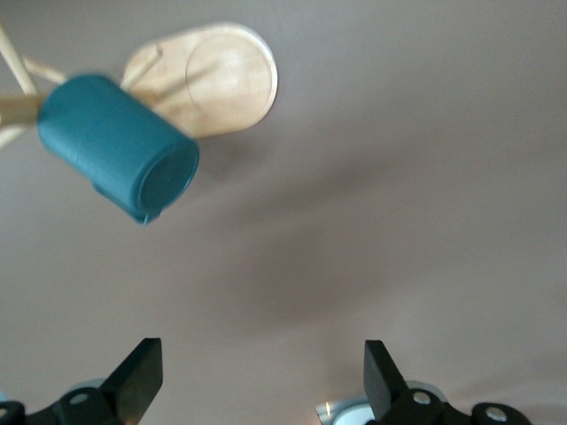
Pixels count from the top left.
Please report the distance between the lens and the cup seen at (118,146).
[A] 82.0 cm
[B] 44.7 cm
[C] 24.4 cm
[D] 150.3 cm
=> [C] 24.4 cm
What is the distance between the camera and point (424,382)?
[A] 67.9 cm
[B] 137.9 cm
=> [A] 67.9 cm
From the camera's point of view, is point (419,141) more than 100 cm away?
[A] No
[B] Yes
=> [A] No
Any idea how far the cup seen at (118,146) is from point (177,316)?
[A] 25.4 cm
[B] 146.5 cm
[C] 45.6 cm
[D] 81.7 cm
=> [C] 45.6 cm
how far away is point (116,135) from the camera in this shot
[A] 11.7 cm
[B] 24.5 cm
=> [B] 24.5 cm
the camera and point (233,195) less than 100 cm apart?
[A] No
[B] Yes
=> [B] Yes
